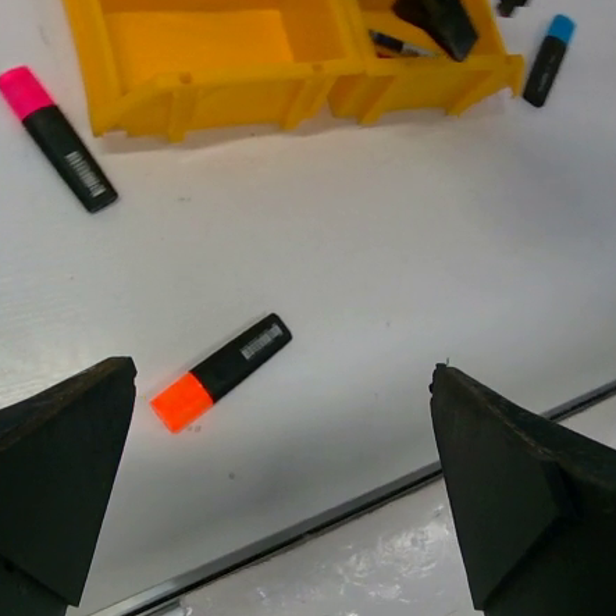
1. Is the blue-capped marker seen at (554,49) or the pink-capped marker seen at (34,106) the nearer one?
pink-capped marker
2. How broad is the orange cap seen at (185,401)? (in millimeters)
33
3. Across, is the pink-capped marker seen at (34,106) bigger than 40 millimetres? (Y/N)
N.
4. How long is the pink-capped marker seen at (34,106)? (in millimeters)
107
